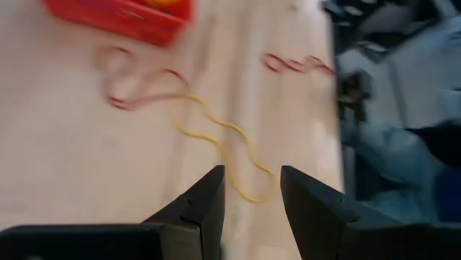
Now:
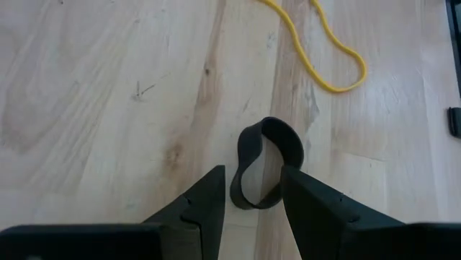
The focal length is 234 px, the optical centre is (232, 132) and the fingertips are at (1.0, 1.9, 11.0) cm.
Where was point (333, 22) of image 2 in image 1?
[256, 149]
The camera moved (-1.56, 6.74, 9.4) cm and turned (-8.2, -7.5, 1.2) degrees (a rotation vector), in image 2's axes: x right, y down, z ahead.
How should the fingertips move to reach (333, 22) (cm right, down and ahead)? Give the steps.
Same point in image 1: (256, 149)
Lens distortion: small
Corrected for the turn = (256, 149) rotated by (8.2, 7.5, -1.2) degrees = (288, 115)
Disparity in y = 115 - 22 = 93 px
Pixels from centre = 115 - 132 = -17 px
Depth = (focal length × move down - pixels from centre × move ahead) / disparity = (234 × 6.74 - (-17) × 9.4) / 93 = (1577.16 - (-159.8)) / 93 = 1736.96 / 93 = 18.7 cm
Right of the camera = (x - centre x) × depth / focal length = (333 - 232) × 18.7 / 234 = 8.1 cm
Down from the camera = (y - centre y) × depth / focal length = (22 - 132) × 18.7 / 234 = -8.8 cm
From the fingertips = (right, down, depth) - fingertips = (8.1, -8.8, 18.7) - (1.0, 1.9, 11.0) = (7.1, -10.7, 7.7) cm
Between the fingers? no
